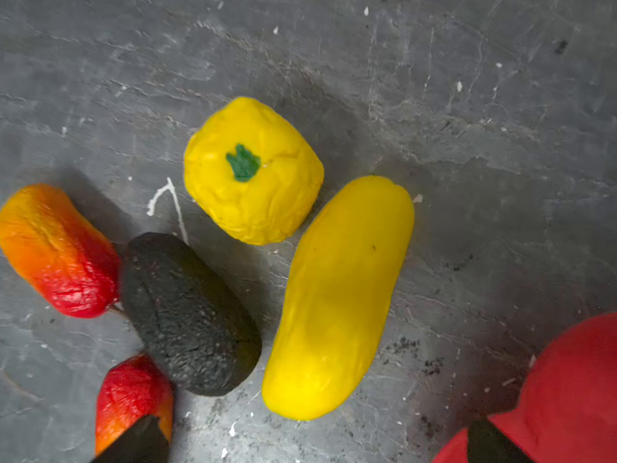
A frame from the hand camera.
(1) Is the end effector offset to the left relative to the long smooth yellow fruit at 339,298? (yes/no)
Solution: Yes
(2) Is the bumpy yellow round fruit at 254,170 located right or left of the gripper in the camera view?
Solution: Left
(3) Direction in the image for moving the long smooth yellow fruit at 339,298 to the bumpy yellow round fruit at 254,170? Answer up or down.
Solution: Up
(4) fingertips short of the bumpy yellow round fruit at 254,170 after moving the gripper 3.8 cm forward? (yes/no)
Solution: Yes
